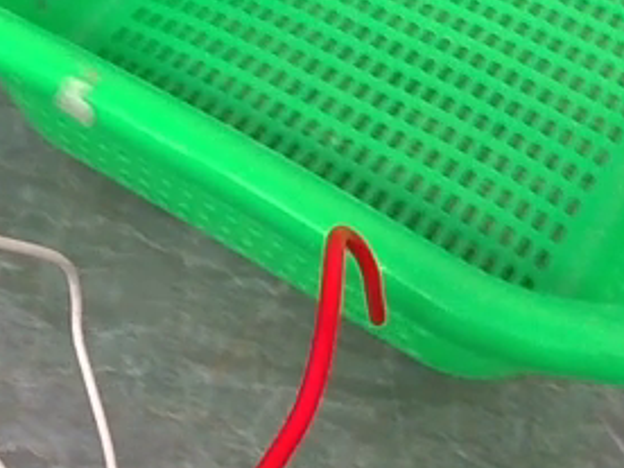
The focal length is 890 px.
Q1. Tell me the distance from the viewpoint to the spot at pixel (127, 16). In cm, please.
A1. 32.1 cm

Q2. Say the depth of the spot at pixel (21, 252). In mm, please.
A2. 274 mm

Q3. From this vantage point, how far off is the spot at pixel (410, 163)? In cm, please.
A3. 29.6 cm

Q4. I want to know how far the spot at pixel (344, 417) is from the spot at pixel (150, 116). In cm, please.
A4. 11.5 cm

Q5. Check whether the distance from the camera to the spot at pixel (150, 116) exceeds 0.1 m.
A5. yep

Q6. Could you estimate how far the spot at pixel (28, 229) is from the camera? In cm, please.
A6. 27.8 cm

